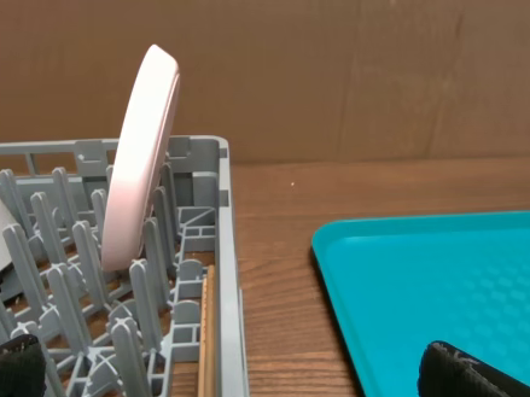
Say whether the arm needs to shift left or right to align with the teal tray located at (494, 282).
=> right
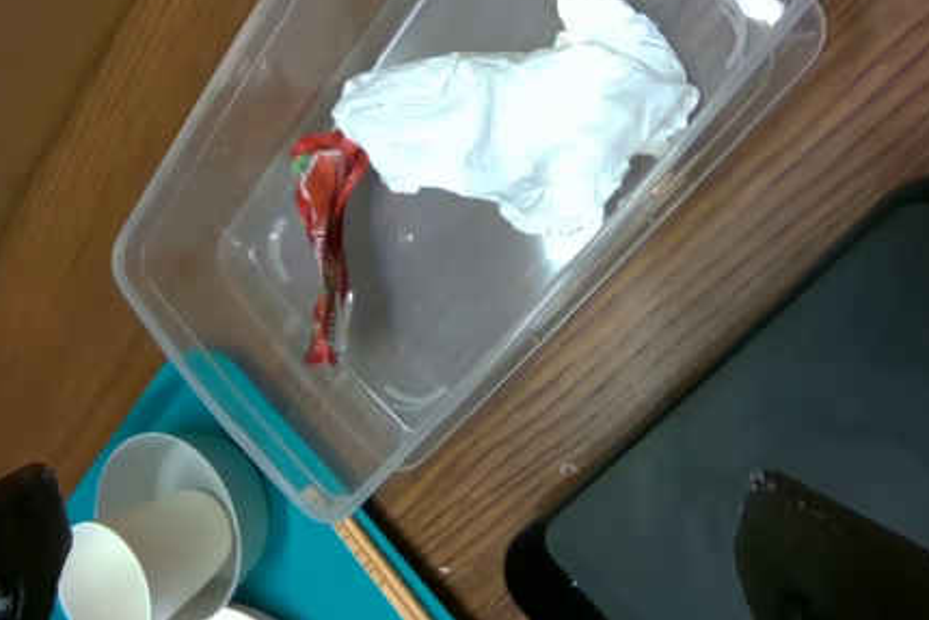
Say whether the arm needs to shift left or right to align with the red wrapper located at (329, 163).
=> left
